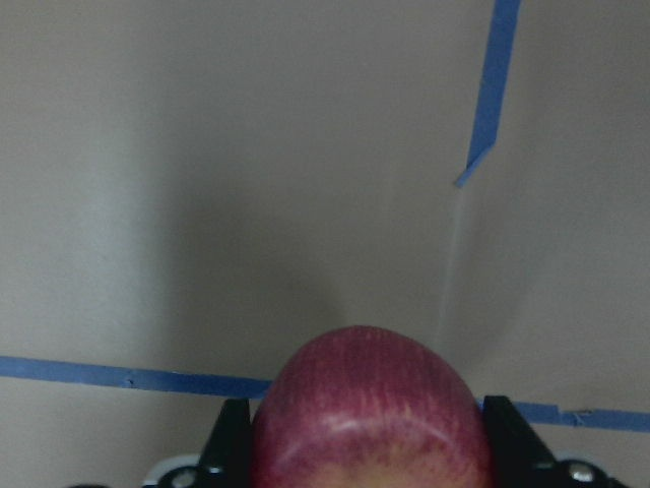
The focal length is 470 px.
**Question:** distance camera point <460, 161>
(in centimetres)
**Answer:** From the lens, point <460, 161> is about 19.0 centimetres away.

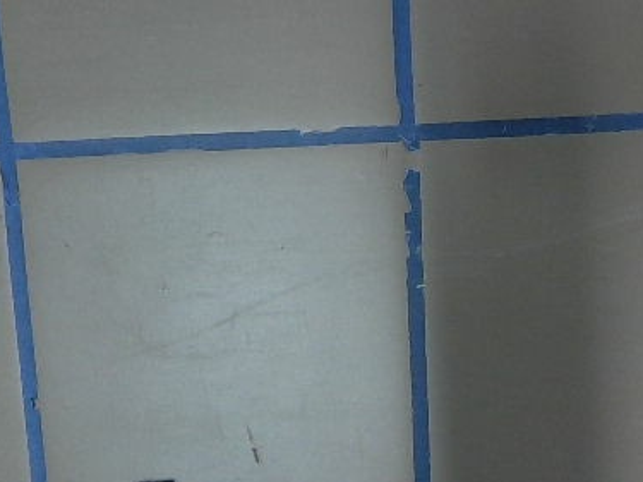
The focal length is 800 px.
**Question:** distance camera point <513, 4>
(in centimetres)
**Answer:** From the lens, point <513, 4> is about 43.8 centimetres away.

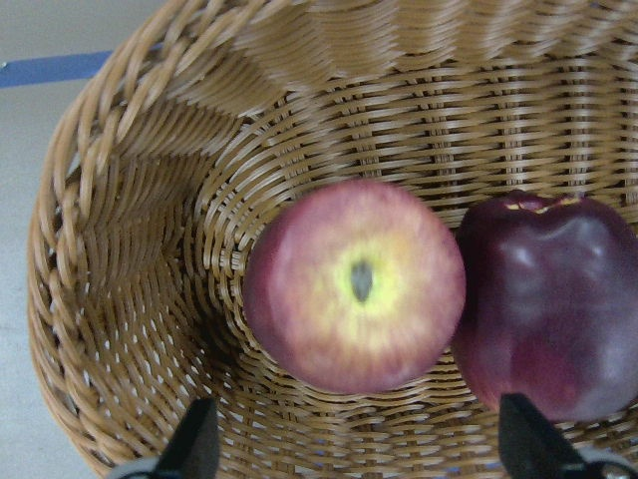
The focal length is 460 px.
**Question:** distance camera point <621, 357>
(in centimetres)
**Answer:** From the lens, point <621, 357> is about 15.4 centimetres away.

